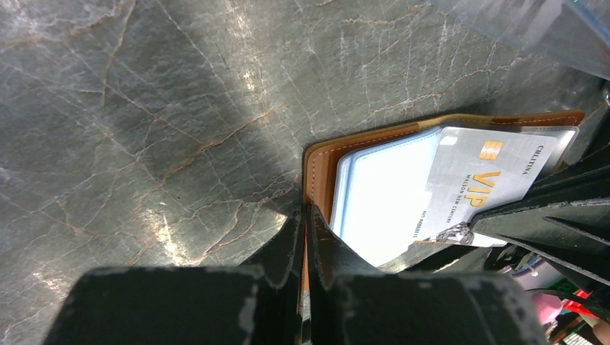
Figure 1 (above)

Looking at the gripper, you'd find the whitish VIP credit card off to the right in this shot.
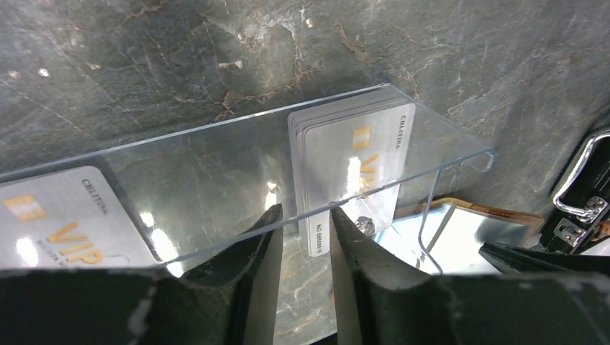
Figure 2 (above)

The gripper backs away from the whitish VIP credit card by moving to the right.
